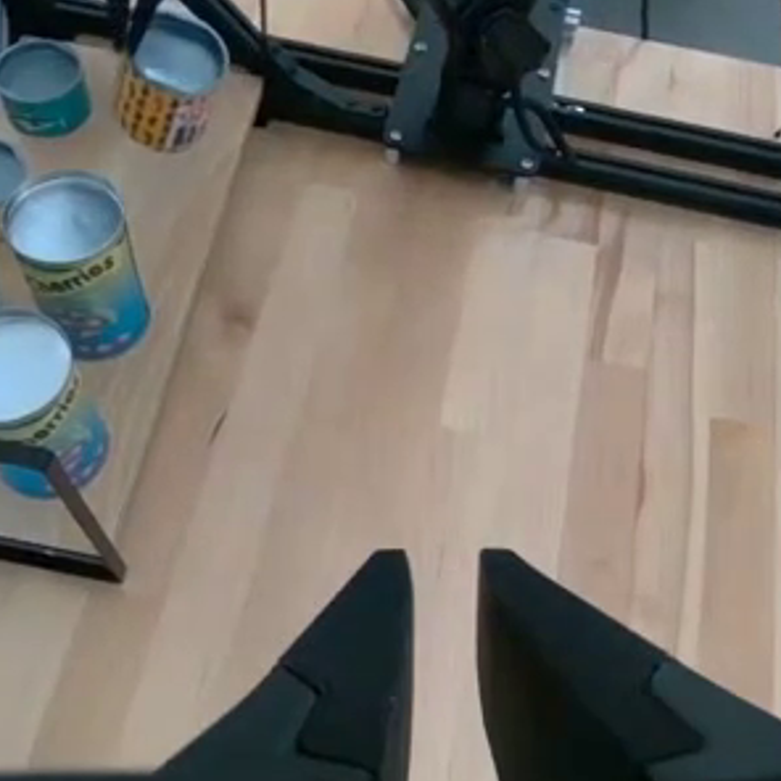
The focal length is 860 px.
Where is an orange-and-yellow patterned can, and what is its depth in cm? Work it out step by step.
Position in the image: (178, 62)
Edge pixels: (121, 64), (213, 98)
Size in the image = √((213 - 121)² + (98 - 64)²) = 98 px
Physical size ≈ 6.3 cm
Distance = focal length · physical size / size in the image = 860 · 6.3 / 98 = 55.3 cm
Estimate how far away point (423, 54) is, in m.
0.712
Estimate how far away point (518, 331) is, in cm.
63.3
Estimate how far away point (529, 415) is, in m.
0.602
